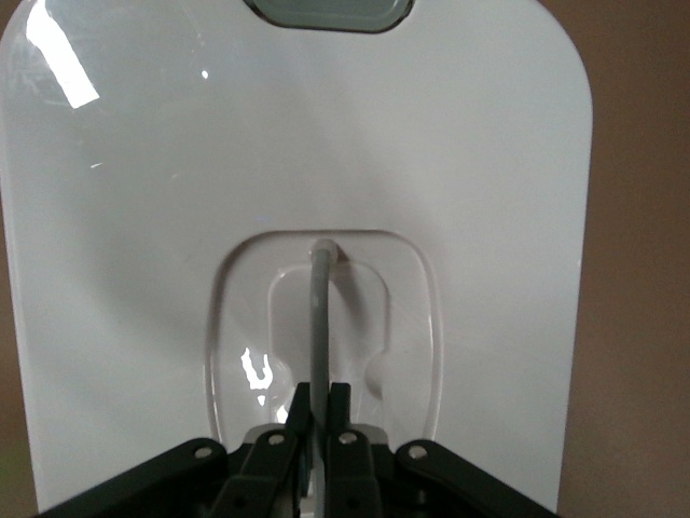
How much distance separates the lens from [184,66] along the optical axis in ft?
0.62

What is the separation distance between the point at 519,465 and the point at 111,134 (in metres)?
0.27

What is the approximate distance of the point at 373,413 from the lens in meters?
0.21

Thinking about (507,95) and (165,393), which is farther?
(165,393)

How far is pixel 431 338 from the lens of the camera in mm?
214

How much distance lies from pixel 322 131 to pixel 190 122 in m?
0.06

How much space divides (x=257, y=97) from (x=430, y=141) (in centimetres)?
8.2

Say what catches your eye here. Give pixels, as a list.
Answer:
- grey clip (329,13)
- thin clear handle (319,313)

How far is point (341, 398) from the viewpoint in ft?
0.48

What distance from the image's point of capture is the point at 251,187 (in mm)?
198

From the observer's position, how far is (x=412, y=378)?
0.710ft

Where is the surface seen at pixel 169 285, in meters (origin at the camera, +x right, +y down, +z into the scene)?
(-0.088, 0.011, 0.205)

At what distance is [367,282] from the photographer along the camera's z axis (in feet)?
0.67

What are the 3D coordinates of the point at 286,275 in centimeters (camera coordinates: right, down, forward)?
(-3.0, 0.6, 20.2)

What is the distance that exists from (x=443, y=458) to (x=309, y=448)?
48 millimetres

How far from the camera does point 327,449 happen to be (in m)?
0.12

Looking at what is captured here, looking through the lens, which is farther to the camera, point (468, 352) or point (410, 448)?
point (468, 352)

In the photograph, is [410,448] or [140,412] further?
[140,412]
